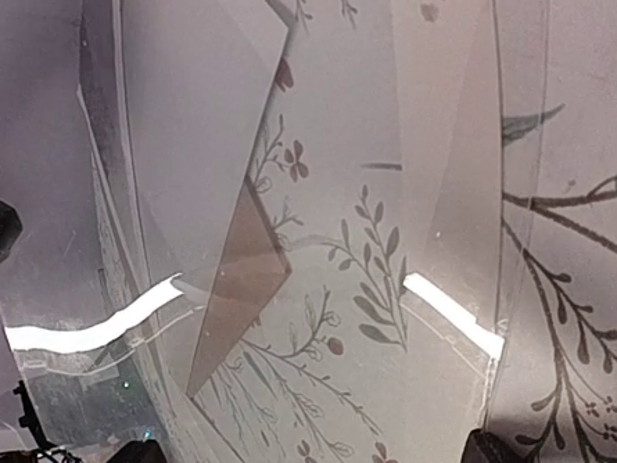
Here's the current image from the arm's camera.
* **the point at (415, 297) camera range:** 10.5 cm
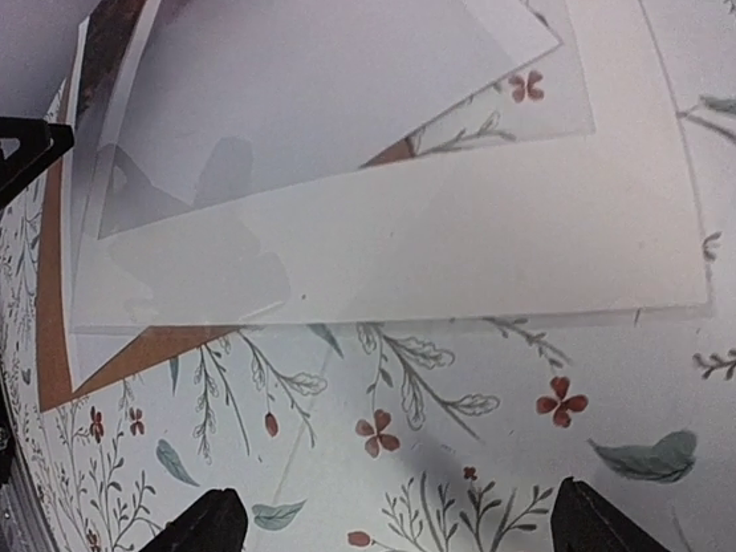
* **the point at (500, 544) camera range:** 10.5 cm
